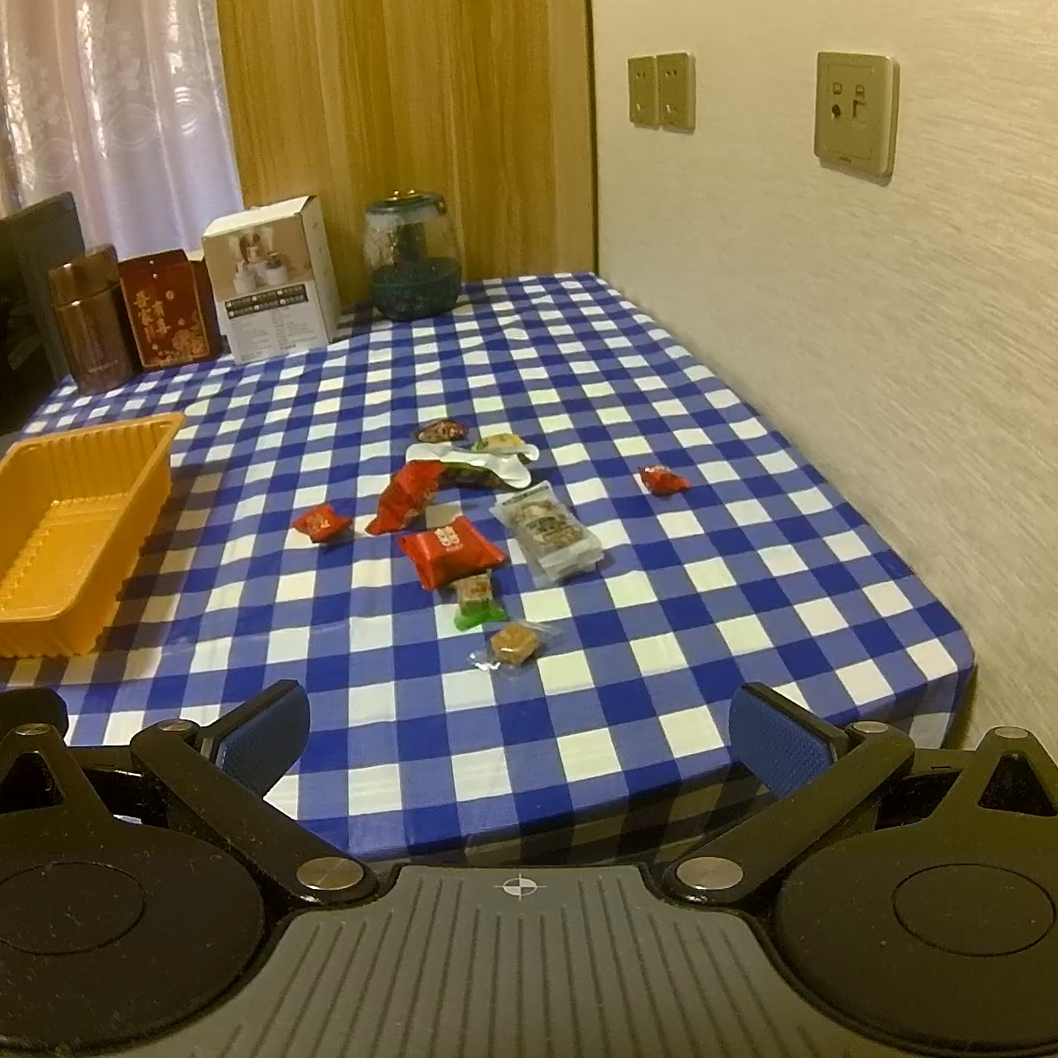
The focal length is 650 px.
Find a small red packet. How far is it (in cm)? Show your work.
Position in the image: (455, 551)
Endpoints: (443, 526), (463, 577)
Size in pixels = sqrt((463 - 443)^2 + (577 - 526)^2) = 55 px
Physical size: about 3.5 cm
Depth = focal length * physical size / size in pixels = 650 * 3.5 / 55 = 41.4 cm
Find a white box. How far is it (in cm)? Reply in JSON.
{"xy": [267, 258], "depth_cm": 70.3}
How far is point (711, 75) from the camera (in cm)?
49.5
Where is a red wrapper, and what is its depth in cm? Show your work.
Position in the image: (412, 485)
Endpoints: (379, 533), (431, 460)
Size in pixels = sqrt((431 - 379)^2 + (533 - 460)^2) = 90 px
Physical size: about 6.7 cm
Depth = focal length * physical size / size in pixels = 650 * 6.7 / 90 = 48.4 cm
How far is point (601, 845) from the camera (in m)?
0.31
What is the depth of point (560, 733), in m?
0.33
